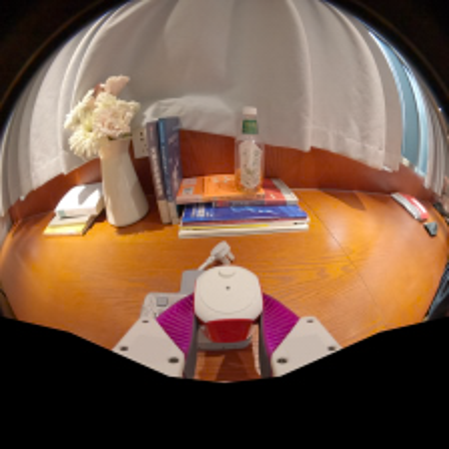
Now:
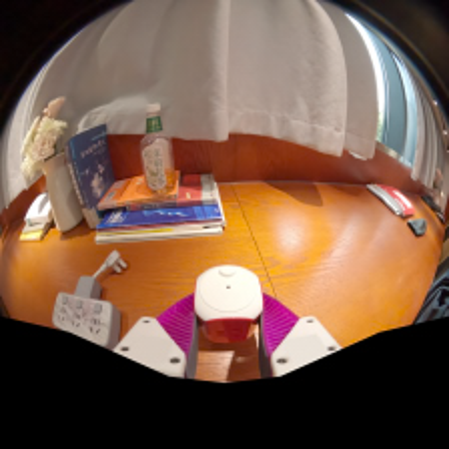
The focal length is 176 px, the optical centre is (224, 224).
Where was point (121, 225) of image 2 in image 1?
[214, 219]
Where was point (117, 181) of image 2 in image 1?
[185, 178]
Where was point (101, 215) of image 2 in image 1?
[179, 209]
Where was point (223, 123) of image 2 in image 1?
[309, 136]
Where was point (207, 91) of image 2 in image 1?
[298, 107]
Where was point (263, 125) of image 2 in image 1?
[323, 140]
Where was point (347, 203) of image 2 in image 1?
[381, 209]
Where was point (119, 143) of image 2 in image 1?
[192, 140]
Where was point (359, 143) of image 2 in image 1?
[389, 158]
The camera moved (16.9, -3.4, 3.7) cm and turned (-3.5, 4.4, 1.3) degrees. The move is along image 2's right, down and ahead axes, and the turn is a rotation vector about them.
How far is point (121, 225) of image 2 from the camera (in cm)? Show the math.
In image 1: (214, 219)
Lens distortion: too large to triangulate
Estimated depth ≈ 33.0 cm
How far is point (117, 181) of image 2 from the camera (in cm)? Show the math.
In image 1: (185, 178)
Lens distortion: too large to triangulate
Estimated depth ≈ 44.4 cm
